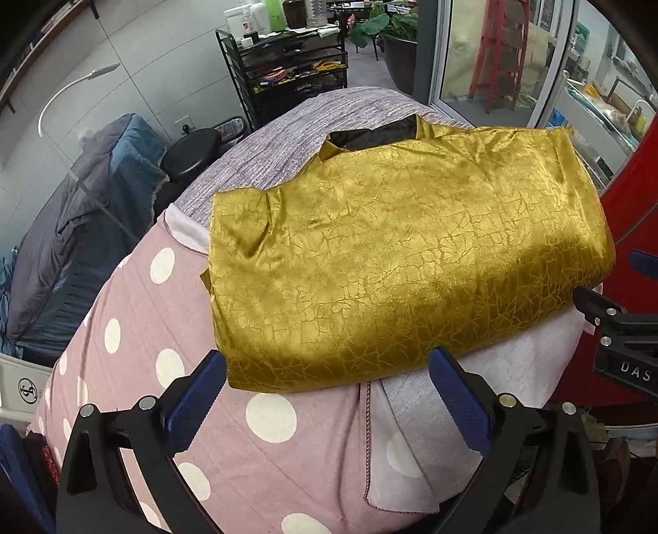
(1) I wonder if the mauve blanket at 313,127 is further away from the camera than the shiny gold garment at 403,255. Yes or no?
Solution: yes
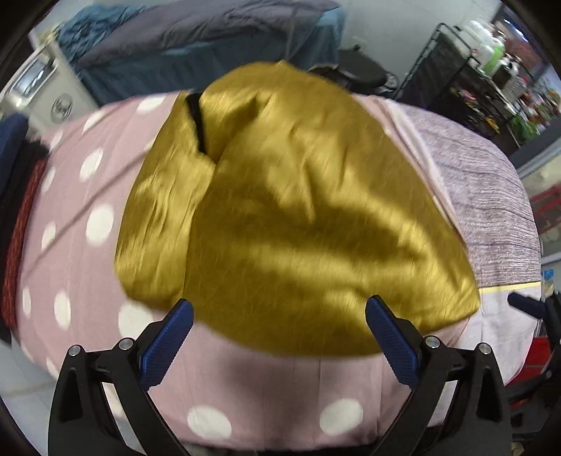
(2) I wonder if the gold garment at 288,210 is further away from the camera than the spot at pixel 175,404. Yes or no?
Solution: no
